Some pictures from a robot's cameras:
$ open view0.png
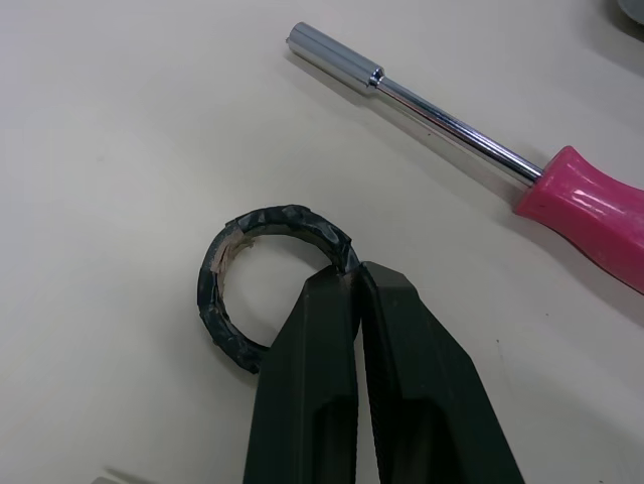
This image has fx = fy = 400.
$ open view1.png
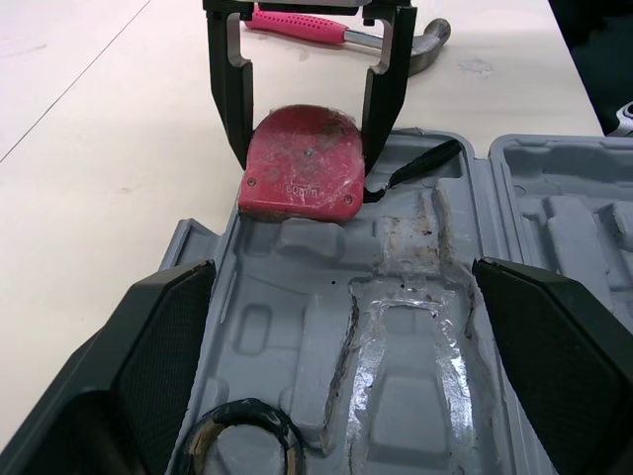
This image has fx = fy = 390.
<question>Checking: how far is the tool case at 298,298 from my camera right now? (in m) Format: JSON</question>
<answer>{"result_m": 0.177}</answer>
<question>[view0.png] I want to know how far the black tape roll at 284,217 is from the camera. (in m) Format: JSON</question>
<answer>{"result_m": 0.098}</answer>
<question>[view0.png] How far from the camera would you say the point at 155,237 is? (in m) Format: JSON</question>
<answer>{"result_m": 0.109}</answer>
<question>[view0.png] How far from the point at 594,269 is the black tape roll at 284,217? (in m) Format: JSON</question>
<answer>{"result_m": 0.086}</answer>
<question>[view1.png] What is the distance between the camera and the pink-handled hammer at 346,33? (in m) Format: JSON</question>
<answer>{"result_m": 0.317}</answer>
